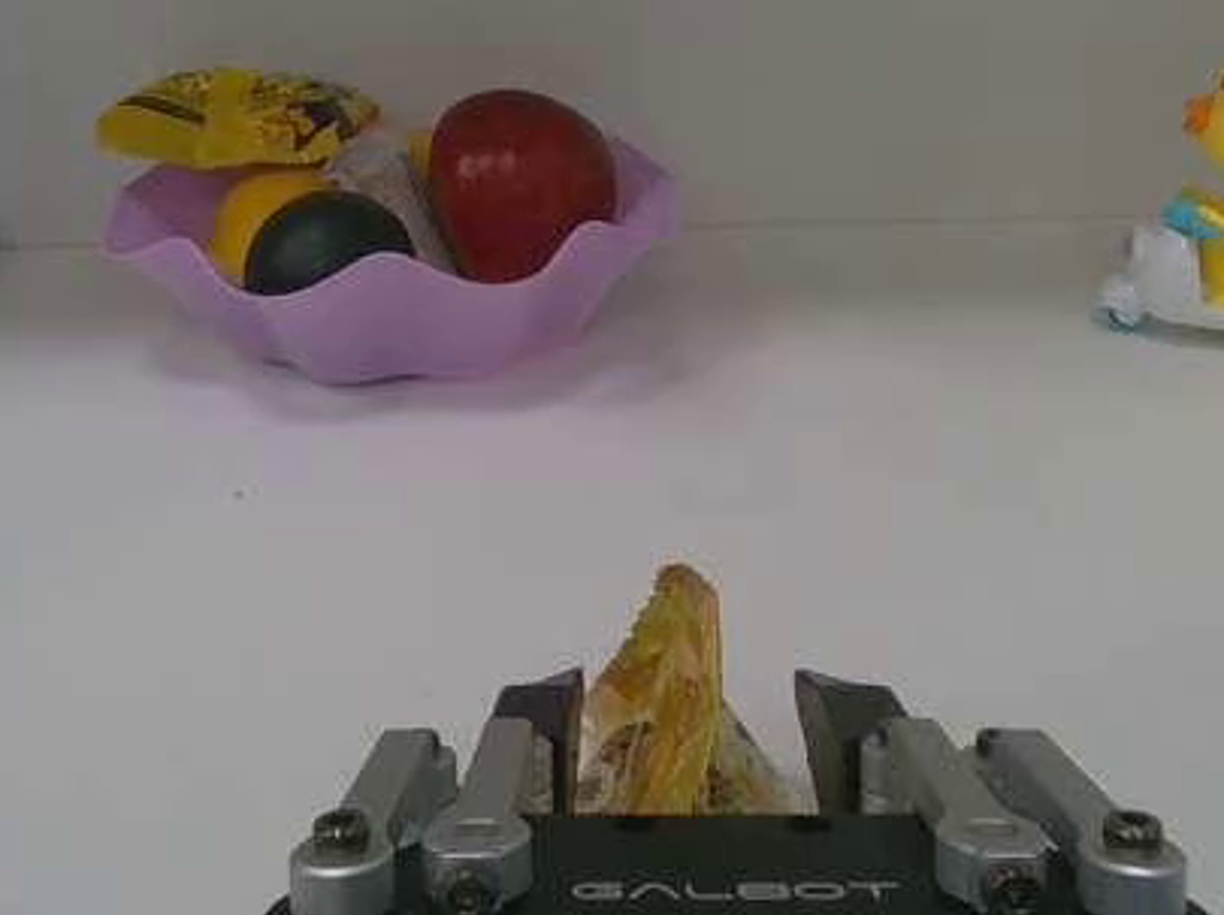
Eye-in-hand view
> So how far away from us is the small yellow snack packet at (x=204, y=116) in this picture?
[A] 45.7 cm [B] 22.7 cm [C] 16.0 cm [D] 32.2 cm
A
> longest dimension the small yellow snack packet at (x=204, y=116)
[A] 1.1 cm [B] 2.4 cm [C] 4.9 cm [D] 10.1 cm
D
